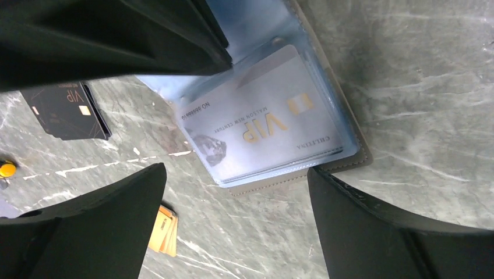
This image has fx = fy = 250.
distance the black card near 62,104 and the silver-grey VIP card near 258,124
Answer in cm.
~19.1 centimeters

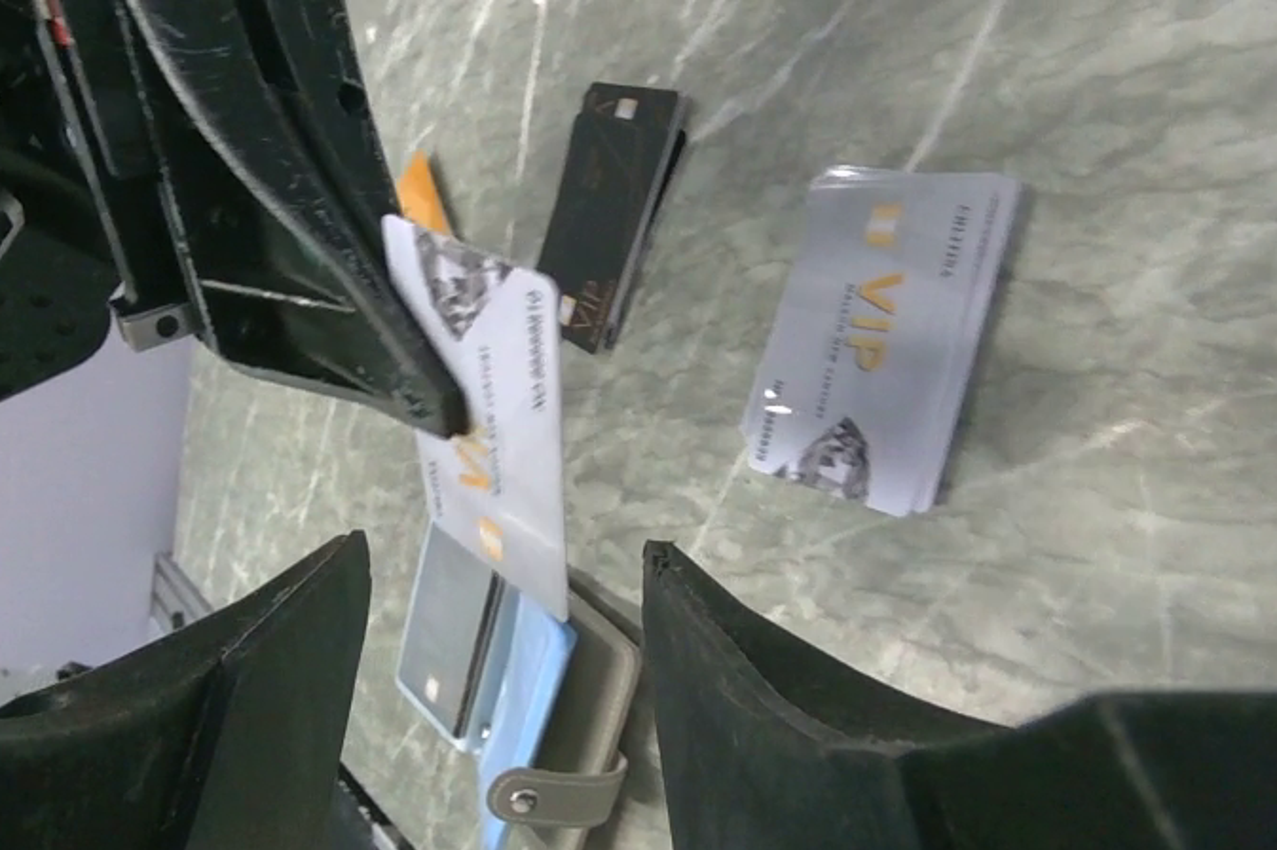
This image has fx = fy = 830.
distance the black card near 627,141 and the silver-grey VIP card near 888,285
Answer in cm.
~12.6 centimeters

